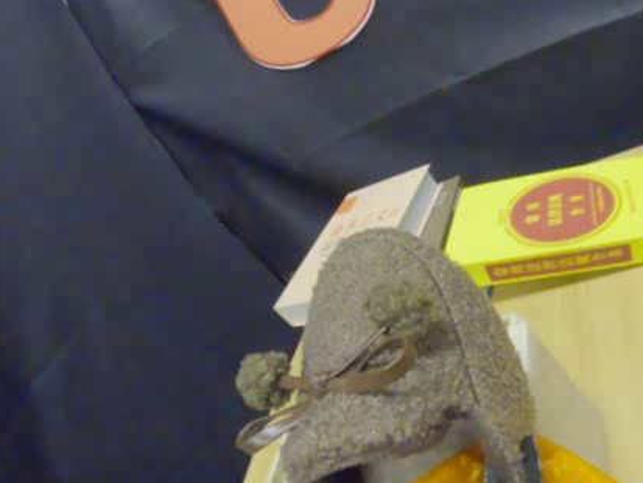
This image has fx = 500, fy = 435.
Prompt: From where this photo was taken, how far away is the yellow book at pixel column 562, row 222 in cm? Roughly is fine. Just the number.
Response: 50

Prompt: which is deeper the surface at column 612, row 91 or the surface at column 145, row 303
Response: surface at column 145, row 303

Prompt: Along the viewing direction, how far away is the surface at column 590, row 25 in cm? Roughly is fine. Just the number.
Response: 62

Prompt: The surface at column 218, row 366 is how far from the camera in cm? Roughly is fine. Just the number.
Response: 99

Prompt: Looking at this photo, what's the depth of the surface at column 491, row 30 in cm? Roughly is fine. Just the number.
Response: 70

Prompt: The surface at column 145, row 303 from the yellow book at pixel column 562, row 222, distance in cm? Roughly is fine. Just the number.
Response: 78

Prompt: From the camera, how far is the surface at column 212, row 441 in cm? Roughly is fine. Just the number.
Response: 93

